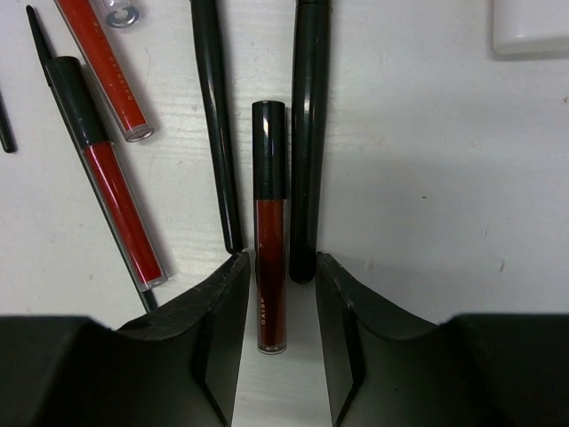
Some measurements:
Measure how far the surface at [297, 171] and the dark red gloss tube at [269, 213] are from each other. 0.8 inches
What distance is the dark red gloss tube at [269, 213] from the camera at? 5.4 inches
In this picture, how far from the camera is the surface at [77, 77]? 5.7 inches
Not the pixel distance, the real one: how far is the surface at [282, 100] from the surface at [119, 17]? 2.9 inches
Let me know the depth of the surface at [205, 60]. 5.4 inches
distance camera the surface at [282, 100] 5.6 inches
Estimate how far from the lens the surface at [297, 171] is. 5.4 inches
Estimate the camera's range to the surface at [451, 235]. 5.6 inches
